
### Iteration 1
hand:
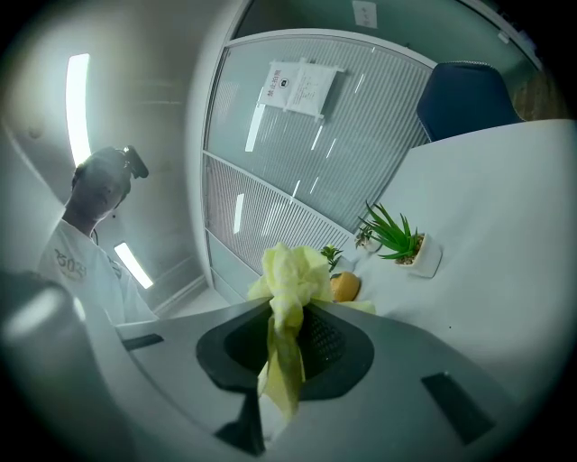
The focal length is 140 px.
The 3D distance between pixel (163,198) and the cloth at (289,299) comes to 2.75 m.
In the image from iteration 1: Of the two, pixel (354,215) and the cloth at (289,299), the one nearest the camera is the cloth at (289,299).
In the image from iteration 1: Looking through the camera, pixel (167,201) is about 1.87 m away.

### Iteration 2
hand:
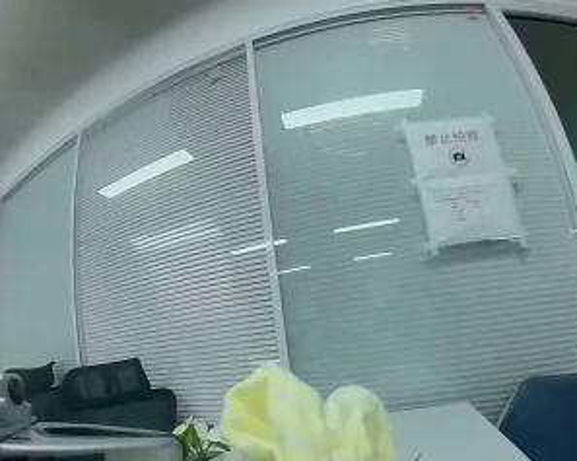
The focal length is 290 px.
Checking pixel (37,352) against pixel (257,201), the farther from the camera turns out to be pixel (37,352).
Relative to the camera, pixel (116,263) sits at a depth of 1.31 m.
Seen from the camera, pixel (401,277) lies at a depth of 0.92 m.
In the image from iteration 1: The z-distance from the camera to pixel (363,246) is 0.37 m.
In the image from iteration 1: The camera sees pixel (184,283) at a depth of 2.79 m.
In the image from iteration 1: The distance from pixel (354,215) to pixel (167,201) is 2.73 m.
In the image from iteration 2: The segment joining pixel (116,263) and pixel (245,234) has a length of 0.69 m.
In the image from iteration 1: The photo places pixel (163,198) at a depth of 1.80 m.
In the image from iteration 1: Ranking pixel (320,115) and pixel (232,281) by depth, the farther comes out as pixel (232,281).
